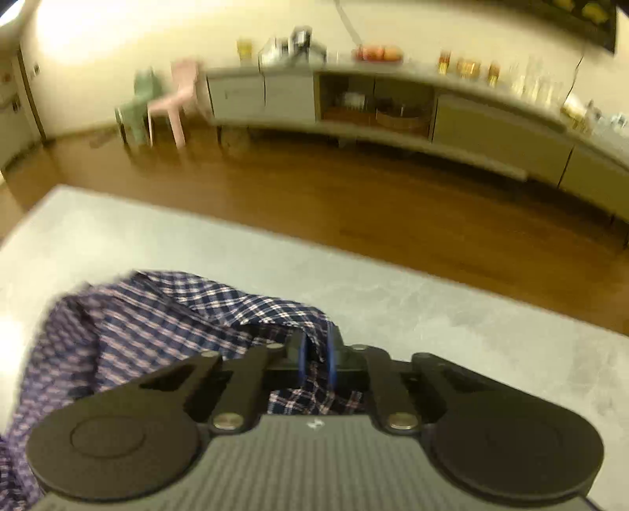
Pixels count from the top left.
quick q: the spot at pixel (146, 113) under 70 centimetres from the cam?
[1] No [2] Yes
[1]

In this picture, how far from the camera is the spot at pixel (297, 145)?
[1] 240.3 centimetres [2] 142.7 centimetres
[2]

How far is the spot at pixel (475, 119) from where the picture was taken?
[1] 86.5 centimetres [2] 211.5 centimetres [3] 135.3 centimetres [4] 330.6 centimetres
[1]

Estimate how far from the lens the spot at pixel (492, 96) is.
[1] 79.5 centimetres [2] 45.6 centimetres
[1]

